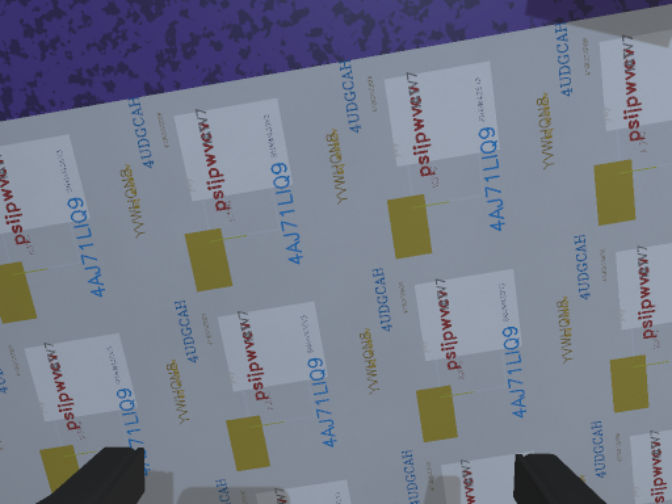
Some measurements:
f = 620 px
Relative to the end effector, the point at (394, 41) falls on the right.
To bring the tool in line with the point at (607, 471), nudge it right.
The camera sees the sheet of paper at (352, 277) at a depth of 7.4 inches.
Your fingertips get to the point at (612, 280) if you move the hand 3.4 inches to the right, 1.2 inches up and 2.5 inches forward.
Measured in the wrist cam image, the sheet of paper at (352, 277)'s vertical distance from the end effector's aim line is 1.3 inches up.
To be aimed dead at the point at (394, 41), I should move in my camera view up.
